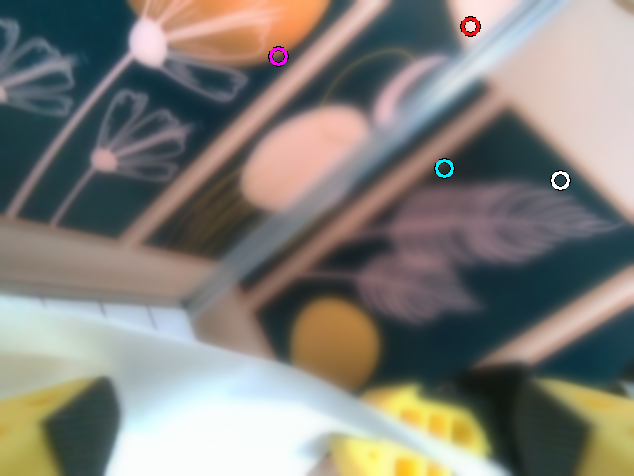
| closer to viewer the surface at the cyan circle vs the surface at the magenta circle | the surface at the magenta circle |
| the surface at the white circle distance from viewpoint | 664 millimeters |
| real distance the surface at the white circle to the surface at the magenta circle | 458 millimeters |
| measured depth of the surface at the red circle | 708 millimeters |
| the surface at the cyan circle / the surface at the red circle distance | 231 millimeters |
